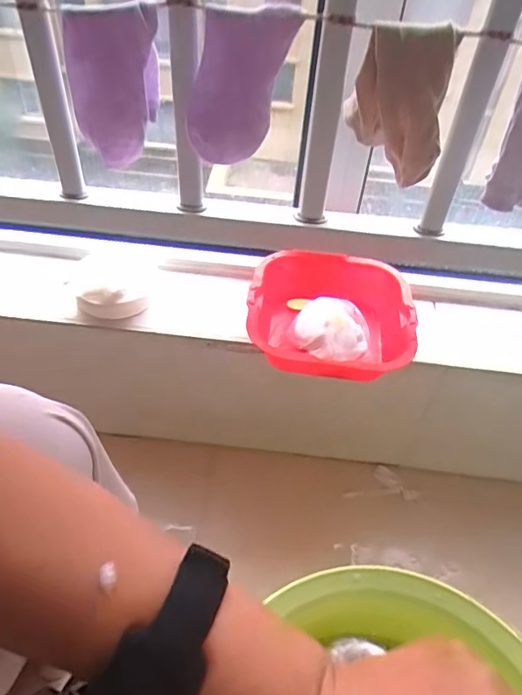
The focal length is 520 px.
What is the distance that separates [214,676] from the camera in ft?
0.67

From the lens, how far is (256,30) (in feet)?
1.33

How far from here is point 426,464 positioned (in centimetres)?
75.0

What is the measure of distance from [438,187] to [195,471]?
0.51 m

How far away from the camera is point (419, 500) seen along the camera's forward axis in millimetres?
731

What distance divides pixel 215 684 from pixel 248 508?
556 mm

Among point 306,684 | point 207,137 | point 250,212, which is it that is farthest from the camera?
point 250,212

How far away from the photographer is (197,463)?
2.514 feet

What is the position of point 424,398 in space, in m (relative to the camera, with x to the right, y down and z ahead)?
(0.207, 0.065, 0.659)

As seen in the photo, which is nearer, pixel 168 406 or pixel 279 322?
pixel 279 322

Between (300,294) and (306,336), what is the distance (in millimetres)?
90

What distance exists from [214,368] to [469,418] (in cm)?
33.9

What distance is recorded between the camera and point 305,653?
0.743 feet

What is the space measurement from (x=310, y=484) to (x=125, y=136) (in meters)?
0.51

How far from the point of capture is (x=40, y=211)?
54.9 cm

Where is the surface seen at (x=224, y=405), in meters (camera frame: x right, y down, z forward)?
(-0.050, 0.079, 0.709)

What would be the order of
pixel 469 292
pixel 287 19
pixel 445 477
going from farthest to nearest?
pixel 445 477
pixel 469 292
pixel 287 19

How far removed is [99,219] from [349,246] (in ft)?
0.87

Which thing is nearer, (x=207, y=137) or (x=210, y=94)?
(x=210, y=94)

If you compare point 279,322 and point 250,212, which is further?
point 279,322

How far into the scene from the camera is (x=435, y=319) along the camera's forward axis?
0.69 m

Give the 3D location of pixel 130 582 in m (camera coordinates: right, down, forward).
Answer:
(-0.053, 0.096, 0.211)

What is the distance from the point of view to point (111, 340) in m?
0.63
